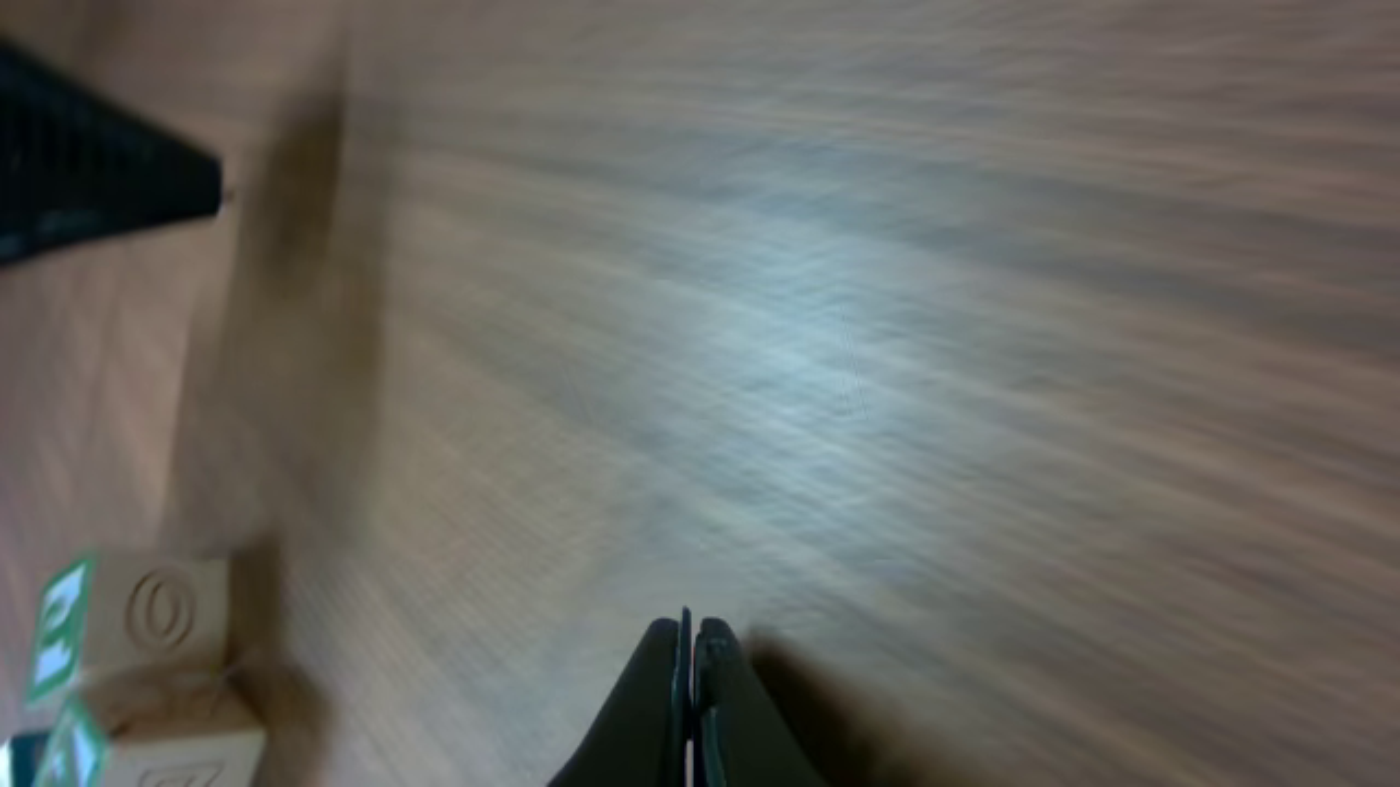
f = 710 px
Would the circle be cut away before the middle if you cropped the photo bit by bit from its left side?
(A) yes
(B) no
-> A
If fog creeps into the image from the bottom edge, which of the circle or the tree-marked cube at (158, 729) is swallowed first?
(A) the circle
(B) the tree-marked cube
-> B
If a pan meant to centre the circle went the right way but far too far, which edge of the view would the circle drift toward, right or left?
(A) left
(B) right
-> B
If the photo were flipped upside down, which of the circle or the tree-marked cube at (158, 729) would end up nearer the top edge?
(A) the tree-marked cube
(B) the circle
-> A
